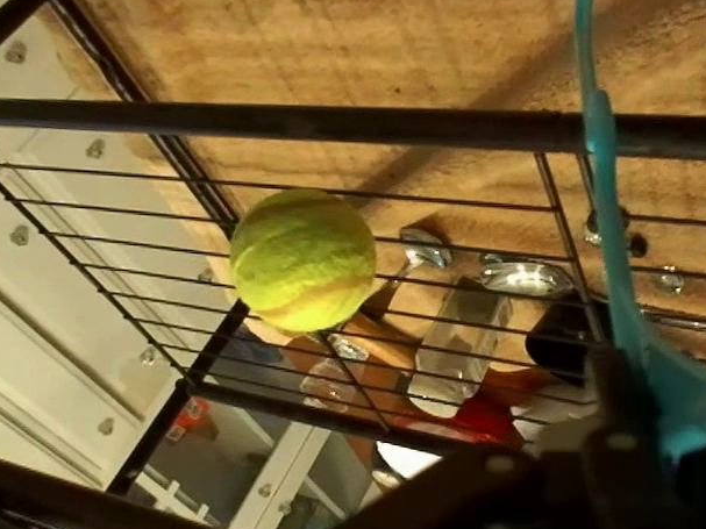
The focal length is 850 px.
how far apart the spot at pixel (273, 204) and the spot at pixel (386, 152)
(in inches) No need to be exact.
Roughly 9 inches.
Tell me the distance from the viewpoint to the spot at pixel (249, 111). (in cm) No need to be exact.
Roughly 37 centimeters.
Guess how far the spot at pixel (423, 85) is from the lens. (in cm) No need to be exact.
Roughly 51 centimeters.
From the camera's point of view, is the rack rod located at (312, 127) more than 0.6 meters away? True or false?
False.
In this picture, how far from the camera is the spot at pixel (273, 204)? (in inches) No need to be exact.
Roughly 15 inches.
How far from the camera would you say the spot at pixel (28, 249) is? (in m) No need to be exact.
Roughly 1.90 meters.
